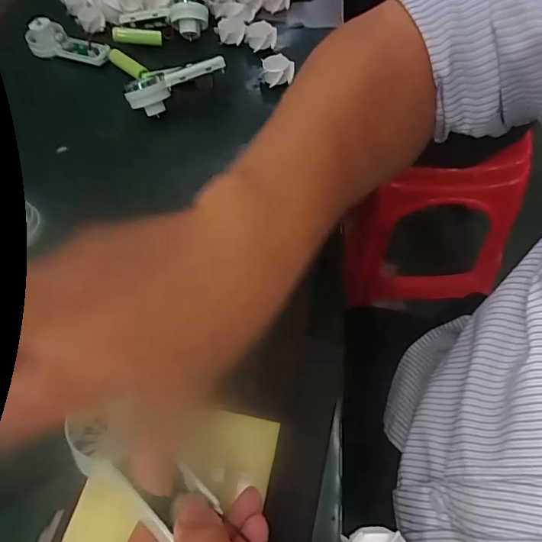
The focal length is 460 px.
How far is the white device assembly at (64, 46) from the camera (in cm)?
46.4
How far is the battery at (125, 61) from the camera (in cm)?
45.6
